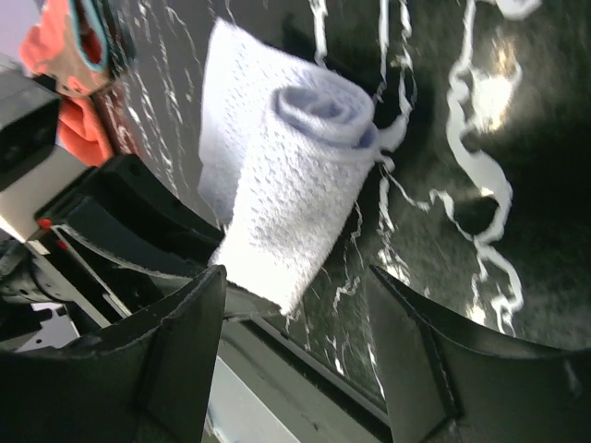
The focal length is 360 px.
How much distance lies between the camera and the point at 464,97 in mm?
125

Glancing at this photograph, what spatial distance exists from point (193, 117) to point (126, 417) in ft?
0.872

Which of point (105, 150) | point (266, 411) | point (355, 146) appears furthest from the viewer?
point (105, 150)

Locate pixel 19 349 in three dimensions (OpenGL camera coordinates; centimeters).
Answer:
(-20.8, -9.2, -26.6)

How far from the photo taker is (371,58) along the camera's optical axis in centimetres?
14.7

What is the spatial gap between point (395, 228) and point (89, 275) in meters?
0.165

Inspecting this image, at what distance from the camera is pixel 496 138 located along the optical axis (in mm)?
122

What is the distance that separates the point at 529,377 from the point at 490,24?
10.8 centimetres

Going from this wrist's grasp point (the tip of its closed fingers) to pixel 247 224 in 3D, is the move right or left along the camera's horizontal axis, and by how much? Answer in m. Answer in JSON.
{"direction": "left", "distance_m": 0.023}

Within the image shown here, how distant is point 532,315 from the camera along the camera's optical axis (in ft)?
0.449

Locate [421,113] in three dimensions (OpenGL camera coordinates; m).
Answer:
(0.047, 0.044, -0.140)

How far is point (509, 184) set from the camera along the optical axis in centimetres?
12.5

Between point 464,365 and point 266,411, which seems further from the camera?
point 266,411

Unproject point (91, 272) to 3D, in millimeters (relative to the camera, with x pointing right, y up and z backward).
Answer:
(-107, -24, -185)

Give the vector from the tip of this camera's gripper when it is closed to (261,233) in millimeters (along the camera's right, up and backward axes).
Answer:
(-16, 16, -20)

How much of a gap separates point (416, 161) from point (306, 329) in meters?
0.179

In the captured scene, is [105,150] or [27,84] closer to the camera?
[27,84]

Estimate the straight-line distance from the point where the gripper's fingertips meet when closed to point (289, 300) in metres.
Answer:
0.058

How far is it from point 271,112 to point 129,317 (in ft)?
0.290

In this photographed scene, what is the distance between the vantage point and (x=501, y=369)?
0.050m

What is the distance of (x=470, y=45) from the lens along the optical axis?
0.117 metres

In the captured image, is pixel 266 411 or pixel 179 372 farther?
pixel 266 411

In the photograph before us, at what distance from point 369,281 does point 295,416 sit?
11.76 inches

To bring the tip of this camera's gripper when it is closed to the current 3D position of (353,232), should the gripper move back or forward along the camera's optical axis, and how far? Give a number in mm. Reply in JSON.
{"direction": "forward", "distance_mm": 49}

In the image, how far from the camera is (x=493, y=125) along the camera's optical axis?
0.398ft

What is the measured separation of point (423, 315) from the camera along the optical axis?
9.1cm

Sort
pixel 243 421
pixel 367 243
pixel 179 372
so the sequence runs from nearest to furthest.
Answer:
pixel 179 372 → pixel 367 243 → pixel 243 421
